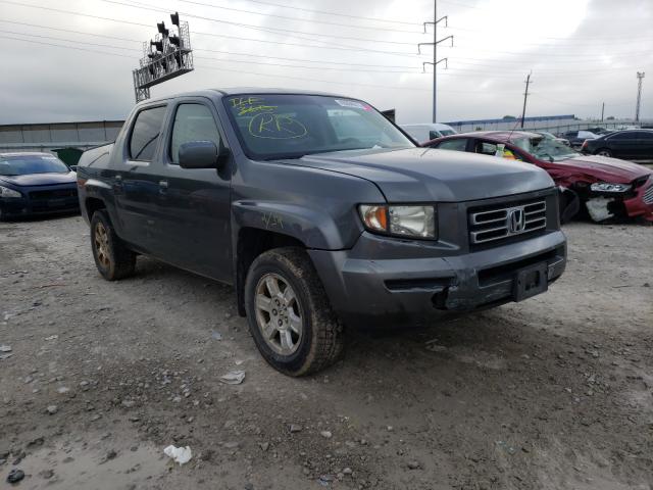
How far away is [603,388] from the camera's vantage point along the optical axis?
2.93 meters

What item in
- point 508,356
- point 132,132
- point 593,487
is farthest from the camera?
point 132,132

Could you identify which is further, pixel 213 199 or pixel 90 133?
pixel 90 133

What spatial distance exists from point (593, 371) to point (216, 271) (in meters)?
2.57

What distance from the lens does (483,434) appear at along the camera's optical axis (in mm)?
2543

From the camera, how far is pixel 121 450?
98.8 inches

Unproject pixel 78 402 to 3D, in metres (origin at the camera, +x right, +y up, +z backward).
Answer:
(-1.46, -0.92, -2.97)

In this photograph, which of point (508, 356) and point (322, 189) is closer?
point (322, 189)

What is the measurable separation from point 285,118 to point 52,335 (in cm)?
249

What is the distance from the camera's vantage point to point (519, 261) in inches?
113

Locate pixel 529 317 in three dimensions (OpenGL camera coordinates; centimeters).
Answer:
(161, -58, -403)

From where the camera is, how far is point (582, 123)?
6556 cm

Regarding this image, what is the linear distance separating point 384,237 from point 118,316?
111 inches

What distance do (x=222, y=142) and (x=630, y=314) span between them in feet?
11.2

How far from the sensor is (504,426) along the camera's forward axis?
2.60 m

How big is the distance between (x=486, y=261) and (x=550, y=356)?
116 centimetres

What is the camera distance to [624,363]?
3207 millimetres

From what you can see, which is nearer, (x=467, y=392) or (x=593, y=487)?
(x=593, y=487)

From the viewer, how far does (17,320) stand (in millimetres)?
4359

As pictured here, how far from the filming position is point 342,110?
13.6 feet

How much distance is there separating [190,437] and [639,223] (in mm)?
7511

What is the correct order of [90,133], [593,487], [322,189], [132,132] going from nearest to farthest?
[593,487] < [322,189] < [132,132] < [90,133]

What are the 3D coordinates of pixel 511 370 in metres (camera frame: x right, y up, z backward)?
(1.17, -0.79, -3.19)
